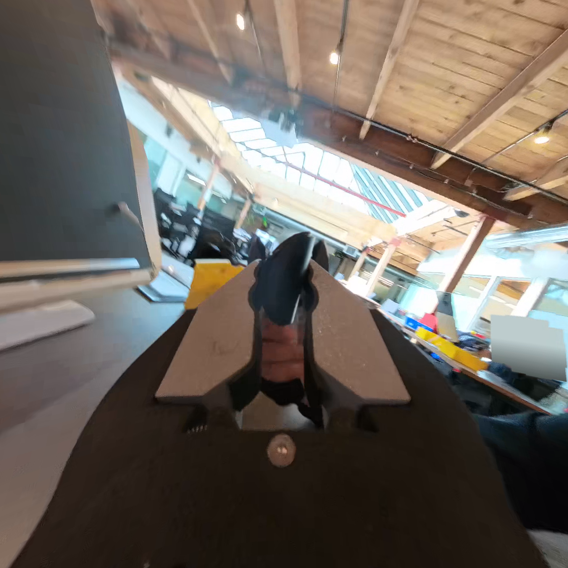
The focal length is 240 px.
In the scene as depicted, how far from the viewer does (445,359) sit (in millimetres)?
1867

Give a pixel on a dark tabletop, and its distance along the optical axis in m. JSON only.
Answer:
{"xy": [92, 353], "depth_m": 0.266}

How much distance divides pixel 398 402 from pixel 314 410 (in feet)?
0.78

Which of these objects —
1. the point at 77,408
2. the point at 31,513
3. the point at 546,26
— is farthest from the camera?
the point at 546,26

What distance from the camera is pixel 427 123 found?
3.43 metres

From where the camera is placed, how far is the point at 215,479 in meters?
0.05

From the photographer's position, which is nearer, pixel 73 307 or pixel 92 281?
pixel 92 281

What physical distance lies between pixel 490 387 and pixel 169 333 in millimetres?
2507

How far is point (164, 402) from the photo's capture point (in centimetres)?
6.3

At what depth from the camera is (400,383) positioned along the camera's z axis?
0.220 feet

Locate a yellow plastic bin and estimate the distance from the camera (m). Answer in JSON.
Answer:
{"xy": [212, 276], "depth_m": 0.463}

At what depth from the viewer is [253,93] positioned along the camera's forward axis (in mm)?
4205

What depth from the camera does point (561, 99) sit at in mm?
2361

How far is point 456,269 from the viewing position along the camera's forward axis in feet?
13.22

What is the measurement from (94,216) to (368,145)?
4.71 m

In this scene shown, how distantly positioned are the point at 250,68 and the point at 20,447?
530.3 centimetres

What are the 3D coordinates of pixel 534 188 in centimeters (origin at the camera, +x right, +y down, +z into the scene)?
(312.7, -119.3, 297.2)

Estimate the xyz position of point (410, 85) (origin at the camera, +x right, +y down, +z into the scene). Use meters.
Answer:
(1.576, -2.465, 2.962)

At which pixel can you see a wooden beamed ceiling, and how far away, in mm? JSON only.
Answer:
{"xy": [430, 61], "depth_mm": 2580}

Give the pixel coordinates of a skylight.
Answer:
(307, 159)

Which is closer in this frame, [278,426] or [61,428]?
[61,428]
